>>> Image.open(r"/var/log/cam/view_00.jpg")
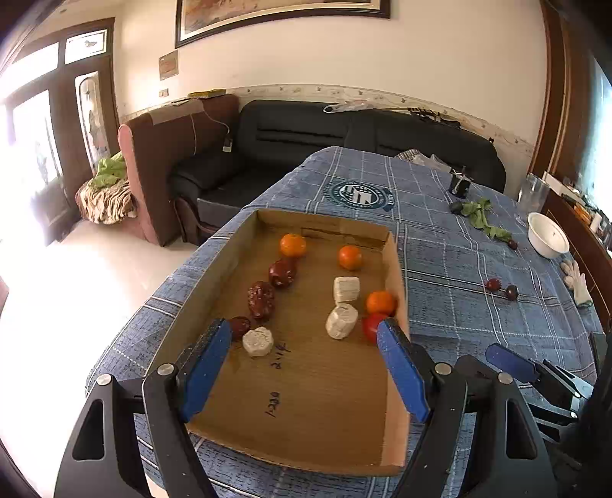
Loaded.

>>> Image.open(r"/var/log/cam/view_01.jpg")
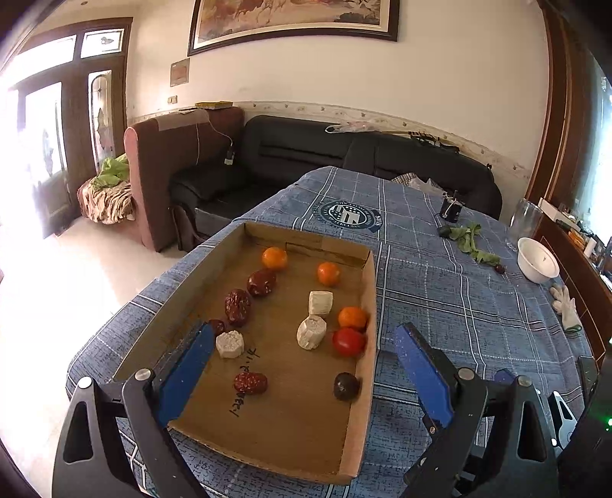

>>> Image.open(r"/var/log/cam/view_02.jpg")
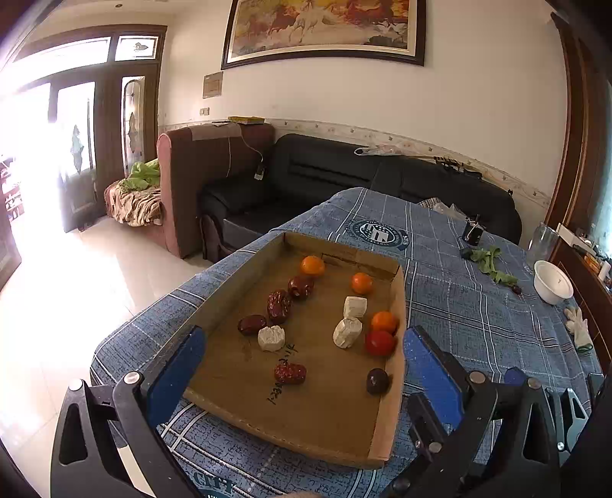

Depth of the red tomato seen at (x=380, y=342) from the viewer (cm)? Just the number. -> 23.3
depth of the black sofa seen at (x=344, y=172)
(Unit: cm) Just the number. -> 146.4
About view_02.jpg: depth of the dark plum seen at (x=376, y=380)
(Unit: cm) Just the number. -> 19.3
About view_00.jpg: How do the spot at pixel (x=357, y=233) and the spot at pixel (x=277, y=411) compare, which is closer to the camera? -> spot at pixel (x=277, y=411)
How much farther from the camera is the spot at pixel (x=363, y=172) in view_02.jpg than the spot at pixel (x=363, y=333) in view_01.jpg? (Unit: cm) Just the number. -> 117.3
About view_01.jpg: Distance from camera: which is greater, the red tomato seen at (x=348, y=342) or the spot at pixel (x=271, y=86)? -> spot at pixel (x=271, y=86)
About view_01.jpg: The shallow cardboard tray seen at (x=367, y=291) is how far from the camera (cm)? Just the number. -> 28.9
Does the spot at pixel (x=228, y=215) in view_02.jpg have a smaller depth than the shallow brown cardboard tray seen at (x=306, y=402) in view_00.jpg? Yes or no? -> No
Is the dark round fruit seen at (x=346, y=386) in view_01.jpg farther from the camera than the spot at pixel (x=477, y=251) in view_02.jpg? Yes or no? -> No
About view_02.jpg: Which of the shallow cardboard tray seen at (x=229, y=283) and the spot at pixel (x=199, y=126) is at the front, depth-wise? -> shallow cardboard tray seen at (x=229, y=283)
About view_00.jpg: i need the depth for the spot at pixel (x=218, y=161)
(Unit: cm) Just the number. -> 134.0
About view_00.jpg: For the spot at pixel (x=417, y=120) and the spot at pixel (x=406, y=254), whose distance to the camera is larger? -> spot at pixel (x=417, y=120)
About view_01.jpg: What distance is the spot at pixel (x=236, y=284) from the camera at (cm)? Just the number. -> 29.5
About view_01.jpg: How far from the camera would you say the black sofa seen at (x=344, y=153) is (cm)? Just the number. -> 134.4
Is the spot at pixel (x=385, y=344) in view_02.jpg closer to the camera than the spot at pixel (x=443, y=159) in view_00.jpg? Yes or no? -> Yes
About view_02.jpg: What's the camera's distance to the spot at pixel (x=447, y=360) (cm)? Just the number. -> 7.4
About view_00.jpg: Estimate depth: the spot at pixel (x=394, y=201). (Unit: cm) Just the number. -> 47.1
